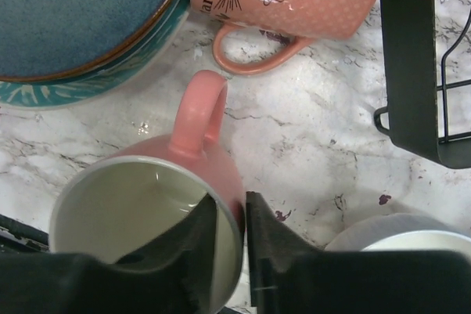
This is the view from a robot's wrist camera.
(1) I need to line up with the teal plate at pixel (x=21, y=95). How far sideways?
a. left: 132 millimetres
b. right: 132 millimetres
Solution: a.
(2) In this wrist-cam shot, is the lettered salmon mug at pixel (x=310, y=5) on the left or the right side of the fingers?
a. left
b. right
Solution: b.
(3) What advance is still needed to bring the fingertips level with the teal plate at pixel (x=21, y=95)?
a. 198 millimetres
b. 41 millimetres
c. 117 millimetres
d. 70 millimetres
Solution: d.
